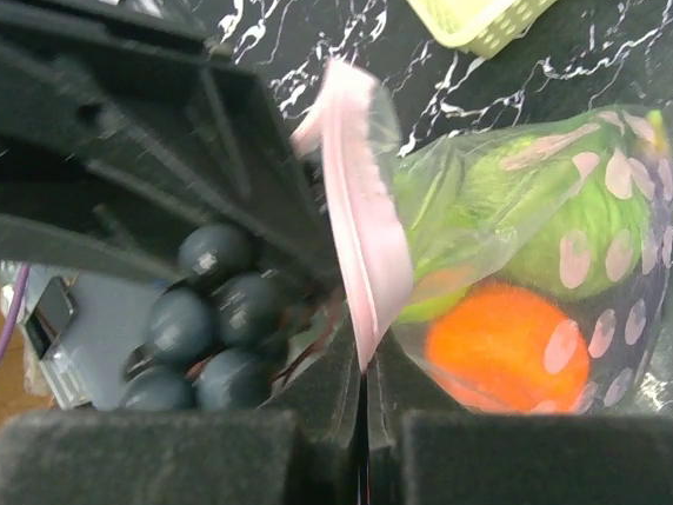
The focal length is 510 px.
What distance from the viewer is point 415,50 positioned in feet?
1.46

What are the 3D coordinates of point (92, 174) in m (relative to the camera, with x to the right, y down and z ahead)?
(-0.077, -0.025, 0.167)

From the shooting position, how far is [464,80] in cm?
42.1

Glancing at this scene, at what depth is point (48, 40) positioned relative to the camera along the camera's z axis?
131 millimetres

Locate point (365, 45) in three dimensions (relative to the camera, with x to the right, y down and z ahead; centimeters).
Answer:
(2.7, -19.2, 47.2)

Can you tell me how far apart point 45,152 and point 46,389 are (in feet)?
2.92

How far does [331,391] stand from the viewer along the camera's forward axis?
8.9 cm

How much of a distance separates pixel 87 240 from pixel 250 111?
68 mm

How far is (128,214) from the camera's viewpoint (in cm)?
16.6

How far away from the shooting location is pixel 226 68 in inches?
6.64

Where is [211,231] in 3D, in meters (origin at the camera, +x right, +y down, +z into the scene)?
(-0.036, -0.006, 0.151)

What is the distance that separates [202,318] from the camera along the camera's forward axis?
0.464 ft

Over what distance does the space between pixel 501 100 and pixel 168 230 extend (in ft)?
1.06

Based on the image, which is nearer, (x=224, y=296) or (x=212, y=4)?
(x=224, y=296)

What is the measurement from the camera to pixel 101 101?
0.429 ft

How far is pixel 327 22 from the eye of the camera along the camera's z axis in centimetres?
49.4

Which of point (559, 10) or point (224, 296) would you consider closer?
point (224, 296)

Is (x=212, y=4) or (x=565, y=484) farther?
(x=212, y=4)

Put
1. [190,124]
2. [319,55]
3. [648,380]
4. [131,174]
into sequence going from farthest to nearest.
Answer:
[319,55] → [648,380] → [190,124] → [131,174]

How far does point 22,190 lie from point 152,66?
0.172ft

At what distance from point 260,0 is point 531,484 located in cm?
58.7

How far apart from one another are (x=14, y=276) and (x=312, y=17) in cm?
70.2

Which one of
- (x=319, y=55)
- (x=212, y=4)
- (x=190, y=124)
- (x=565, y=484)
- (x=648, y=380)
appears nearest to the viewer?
(x=565, y=484)
